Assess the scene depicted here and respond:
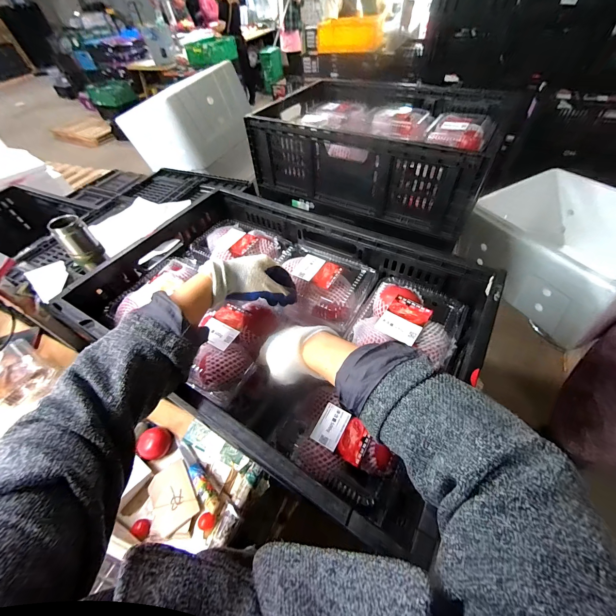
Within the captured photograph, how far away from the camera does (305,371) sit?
0.34 metres

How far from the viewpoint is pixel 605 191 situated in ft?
2.83

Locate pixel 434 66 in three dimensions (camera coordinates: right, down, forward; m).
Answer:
(0.764, -1.454, 1.667)

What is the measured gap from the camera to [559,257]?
740mm

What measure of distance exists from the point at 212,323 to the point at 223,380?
9.8cm

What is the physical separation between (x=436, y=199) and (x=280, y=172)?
436mm

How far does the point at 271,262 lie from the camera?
0.42 m

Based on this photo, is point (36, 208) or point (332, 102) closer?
point (332, 102)

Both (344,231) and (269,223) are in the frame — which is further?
(269,223)

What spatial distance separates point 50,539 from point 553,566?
31.3 cm

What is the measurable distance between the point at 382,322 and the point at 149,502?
1.800ft

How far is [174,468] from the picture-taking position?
0.54m

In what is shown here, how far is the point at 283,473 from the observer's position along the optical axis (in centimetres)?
26.7

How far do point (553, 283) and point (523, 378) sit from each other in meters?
1.00

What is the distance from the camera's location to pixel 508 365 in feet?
5.25

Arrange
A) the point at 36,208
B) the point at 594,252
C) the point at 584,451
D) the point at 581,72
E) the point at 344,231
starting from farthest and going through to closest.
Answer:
1. the point at 581,72
2. the point at 36,208
3. the point at 594,252
4. the point at 584,451
5. the point at 344,231

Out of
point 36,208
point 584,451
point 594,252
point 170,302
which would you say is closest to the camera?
point 170,302

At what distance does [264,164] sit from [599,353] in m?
1.05

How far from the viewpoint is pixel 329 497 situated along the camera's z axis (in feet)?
0.83

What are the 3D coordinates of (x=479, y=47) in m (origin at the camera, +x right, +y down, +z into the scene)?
(0.927, -1.407, 1.496)

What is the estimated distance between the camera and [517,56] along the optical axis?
1429mm

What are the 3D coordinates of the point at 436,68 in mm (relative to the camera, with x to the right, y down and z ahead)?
(776, -1443, 1668)

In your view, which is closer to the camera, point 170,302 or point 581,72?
point 170,302
